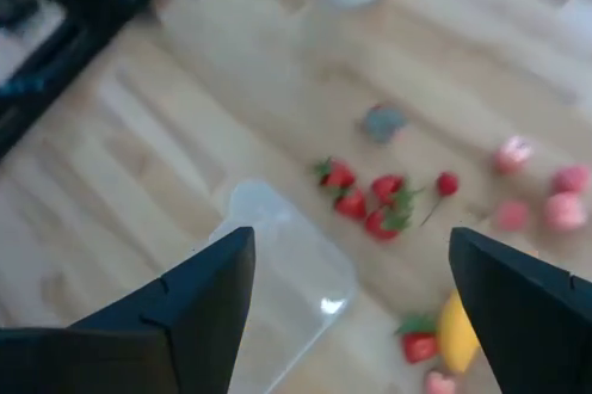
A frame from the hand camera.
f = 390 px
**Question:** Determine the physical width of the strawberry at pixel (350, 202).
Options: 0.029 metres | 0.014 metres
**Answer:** 0.029 metres

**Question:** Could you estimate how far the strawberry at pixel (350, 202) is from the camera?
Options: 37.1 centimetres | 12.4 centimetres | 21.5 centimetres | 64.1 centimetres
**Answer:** 37.1 centimetres

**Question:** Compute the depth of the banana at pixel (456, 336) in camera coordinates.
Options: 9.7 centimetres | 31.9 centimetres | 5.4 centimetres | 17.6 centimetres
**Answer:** 31.9 centimetres

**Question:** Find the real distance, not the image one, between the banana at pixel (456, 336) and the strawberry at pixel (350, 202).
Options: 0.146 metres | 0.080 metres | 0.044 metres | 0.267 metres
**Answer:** 0.146 metres

